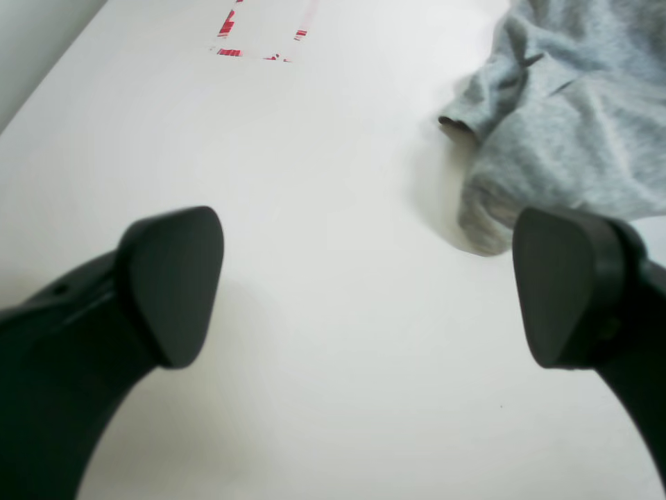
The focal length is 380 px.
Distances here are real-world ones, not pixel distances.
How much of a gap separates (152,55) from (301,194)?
245 millimetres

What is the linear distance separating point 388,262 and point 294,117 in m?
0.153

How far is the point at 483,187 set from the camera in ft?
0.629

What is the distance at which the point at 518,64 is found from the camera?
282 mm

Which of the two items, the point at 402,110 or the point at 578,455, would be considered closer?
the point at 578,455

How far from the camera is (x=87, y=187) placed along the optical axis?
0.313 metres

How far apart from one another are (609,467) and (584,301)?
0.150 metres

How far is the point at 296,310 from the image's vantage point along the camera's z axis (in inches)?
8.84

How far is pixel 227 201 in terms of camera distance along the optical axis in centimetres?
27.7

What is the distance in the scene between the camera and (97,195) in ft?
1.003

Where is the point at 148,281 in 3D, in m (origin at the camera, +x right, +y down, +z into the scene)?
(-0.035, 0.006, 0.077)

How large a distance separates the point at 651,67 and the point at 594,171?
0.175m

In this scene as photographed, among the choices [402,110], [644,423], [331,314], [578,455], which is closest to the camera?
[644,423]

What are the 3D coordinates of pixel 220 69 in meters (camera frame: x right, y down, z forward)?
(-0.101, -0.164, 0.358)

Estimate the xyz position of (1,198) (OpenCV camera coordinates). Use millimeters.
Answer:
(-257, -40, 324)

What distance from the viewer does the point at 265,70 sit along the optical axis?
0.347 meters

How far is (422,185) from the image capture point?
25.0 cm

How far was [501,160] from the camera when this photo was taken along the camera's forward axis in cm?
18.7

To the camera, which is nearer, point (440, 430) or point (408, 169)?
point (440, 430)

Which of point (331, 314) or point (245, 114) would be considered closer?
point (331, 314)

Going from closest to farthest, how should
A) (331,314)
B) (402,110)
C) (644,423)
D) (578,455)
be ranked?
(644,423) < (578,455) < (331,314) < (402,110)

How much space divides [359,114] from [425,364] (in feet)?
0.650

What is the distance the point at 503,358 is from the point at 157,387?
0.618 ft
